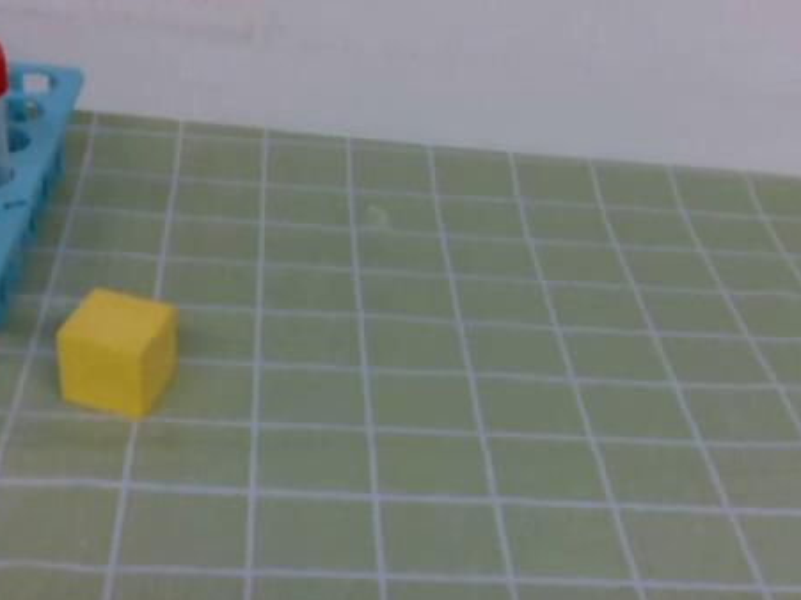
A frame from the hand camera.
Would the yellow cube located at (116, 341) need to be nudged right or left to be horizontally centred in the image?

right

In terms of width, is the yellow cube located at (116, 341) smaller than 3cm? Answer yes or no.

no

